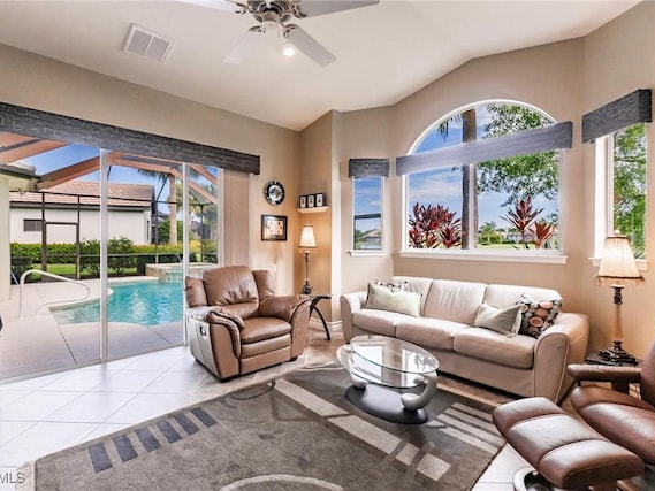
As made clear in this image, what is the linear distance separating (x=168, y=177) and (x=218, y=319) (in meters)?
2.08

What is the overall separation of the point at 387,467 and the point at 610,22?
399cm

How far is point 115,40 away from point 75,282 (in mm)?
2445

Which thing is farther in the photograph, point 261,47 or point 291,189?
point 291,189

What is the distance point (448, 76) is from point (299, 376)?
13.0 feet

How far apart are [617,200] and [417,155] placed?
214 centimetres

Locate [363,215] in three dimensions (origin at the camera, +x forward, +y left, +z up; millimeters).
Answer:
(4900, -515, 442)

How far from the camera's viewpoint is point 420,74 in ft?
13.6

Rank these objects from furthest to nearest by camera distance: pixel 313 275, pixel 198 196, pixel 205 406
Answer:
pixel 313 275 → pixel 198 196 → pixel 205 406

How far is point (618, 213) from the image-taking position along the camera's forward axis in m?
3.06

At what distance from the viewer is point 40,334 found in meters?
3.61

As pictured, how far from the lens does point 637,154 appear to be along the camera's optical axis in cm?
290

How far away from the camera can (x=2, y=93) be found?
9.03 feet

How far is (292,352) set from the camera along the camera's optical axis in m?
3.54

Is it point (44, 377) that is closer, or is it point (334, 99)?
point (44, 377)

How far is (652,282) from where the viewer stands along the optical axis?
2.63 m

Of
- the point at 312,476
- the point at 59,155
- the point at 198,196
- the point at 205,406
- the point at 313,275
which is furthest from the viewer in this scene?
the point at 313,275

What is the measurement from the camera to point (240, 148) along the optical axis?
14.8 feet

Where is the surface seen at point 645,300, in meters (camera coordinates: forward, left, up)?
(2.69, -2.47, -0.43)

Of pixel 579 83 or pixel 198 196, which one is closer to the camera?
pixel 579 83

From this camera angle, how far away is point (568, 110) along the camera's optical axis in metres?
3.38

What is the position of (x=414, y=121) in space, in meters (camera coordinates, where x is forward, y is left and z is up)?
(4.55, -1.18, 1.69)

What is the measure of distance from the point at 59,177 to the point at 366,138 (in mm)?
3760
